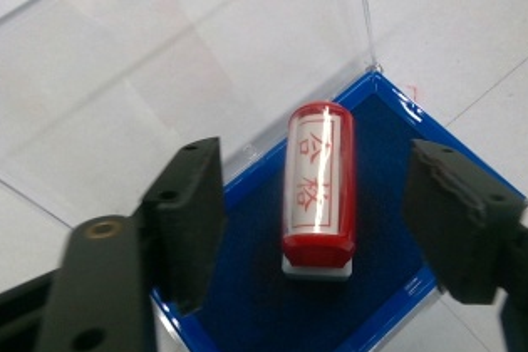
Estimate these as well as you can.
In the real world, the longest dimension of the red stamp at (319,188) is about 0.055 meters.
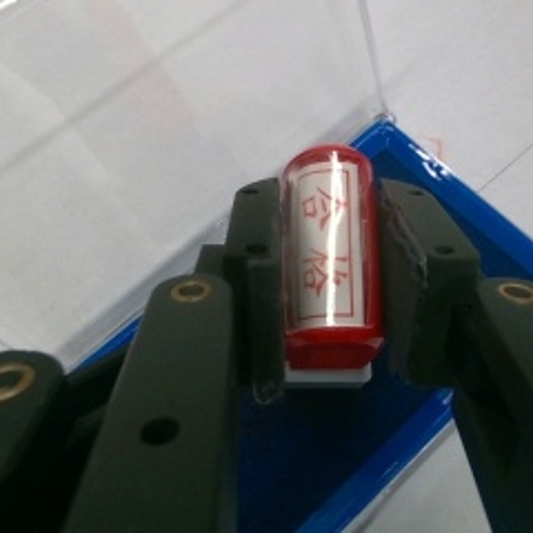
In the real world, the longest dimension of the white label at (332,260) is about 0.036 meters.
